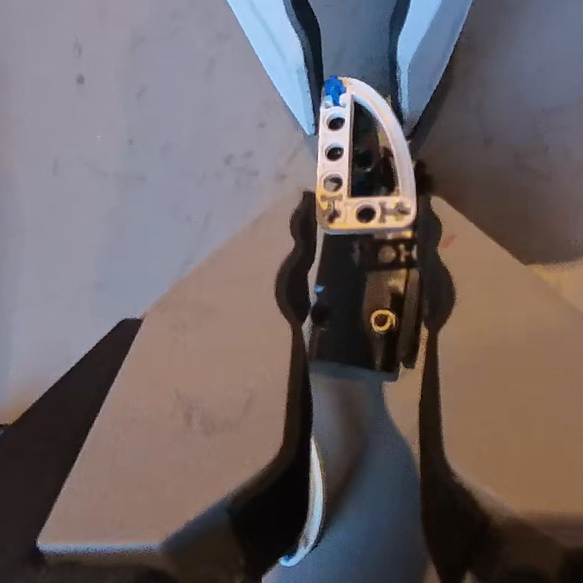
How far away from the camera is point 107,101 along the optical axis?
0.206 metres

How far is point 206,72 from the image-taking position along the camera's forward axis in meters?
0.194

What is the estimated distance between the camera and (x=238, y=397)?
0.084 metres

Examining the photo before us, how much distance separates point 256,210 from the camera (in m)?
0.179

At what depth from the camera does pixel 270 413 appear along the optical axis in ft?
0.266

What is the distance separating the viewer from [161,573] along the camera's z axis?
0.067 metres
